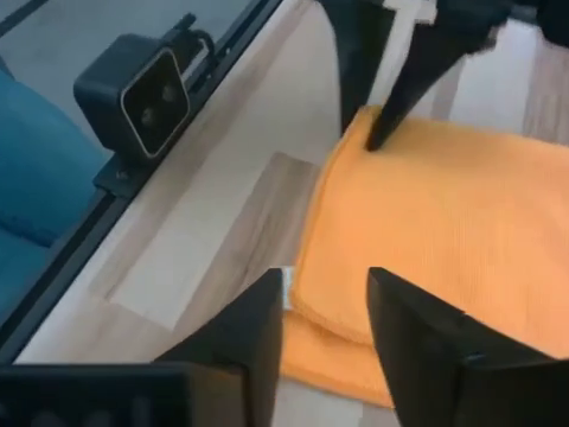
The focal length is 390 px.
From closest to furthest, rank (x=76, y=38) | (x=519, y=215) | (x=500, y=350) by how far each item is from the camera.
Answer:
(x=500, y=350)
(x=519, y=215)
(x=76, y=38)

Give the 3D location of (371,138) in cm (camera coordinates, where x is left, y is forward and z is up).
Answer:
(-4.6, 20.5, 4.0)

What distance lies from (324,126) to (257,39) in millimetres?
87

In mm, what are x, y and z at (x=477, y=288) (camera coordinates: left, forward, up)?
(-85, 169, -33)

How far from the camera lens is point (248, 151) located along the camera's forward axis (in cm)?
21.1

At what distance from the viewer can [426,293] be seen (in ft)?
0.282

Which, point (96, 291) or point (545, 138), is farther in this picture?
point (545, 138)

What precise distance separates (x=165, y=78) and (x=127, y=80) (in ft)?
0.074

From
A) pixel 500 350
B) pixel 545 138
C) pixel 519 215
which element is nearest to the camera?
pixel 500 350

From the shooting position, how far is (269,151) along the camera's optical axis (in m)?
0.211

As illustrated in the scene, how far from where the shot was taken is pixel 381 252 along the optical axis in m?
0.178

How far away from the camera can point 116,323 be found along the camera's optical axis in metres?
0.161

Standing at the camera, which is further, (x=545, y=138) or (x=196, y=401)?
(x=545, y=138)

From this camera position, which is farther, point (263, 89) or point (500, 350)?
point (263, 89)

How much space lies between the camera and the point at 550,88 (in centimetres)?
24.5

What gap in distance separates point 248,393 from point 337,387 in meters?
0.104

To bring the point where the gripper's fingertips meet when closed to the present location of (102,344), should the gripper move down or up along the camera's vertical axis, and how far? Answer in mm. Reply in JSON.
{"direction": "down", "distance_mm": 34}

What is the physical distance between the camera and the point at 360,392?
150 mm

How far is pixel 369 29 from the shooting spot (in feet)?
0.603

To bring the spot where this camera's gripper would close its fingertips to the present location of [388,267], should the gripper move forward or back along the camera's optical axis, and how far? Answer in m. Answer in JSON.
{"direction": "forward", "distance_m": 0.066}

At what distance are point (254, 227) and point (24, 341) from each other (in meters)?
0.107

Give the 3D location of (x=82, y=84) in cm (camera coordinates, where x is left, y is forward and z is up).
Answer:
(8.6, 16.4, 5.5)

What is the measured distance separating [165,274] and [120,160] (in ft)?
0.219

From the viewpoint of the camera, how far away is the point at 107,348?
0.156 metres

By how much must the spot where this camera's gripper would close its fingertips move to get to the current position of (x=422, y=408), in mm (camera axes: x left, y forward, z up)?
(-15, -36, -18)

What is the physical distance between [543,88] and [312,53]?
151 millimetres

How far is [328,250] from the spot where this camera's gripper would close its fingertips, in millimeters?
69
